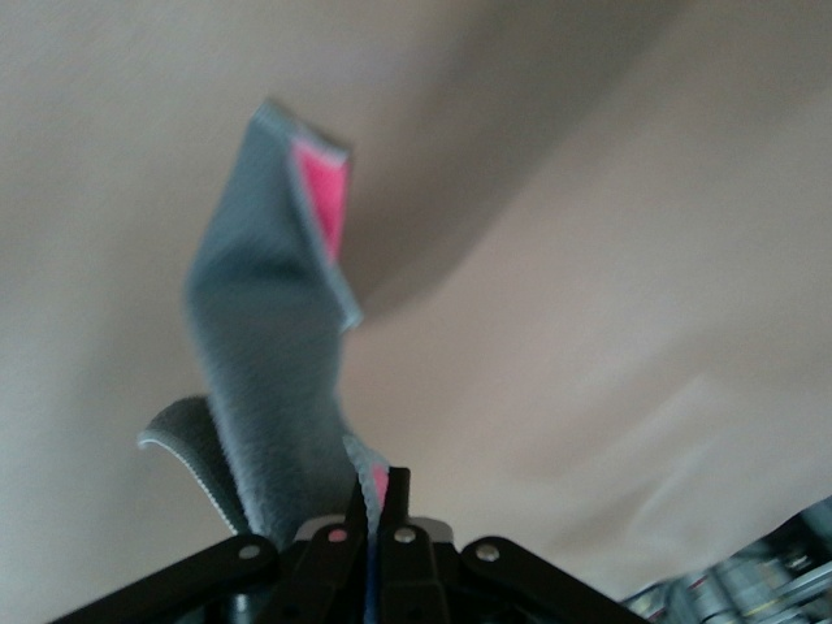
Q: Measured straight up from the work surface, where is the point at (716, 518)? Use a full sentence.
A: Measured up from the work surface, the point at (716, 518) is at 0 millimetres.
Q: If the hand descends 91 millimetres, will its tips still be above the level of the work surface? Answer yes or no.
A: Yes
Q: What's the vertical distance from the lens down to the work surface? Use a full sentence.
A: The camera is 256 millimetres above the work surface.
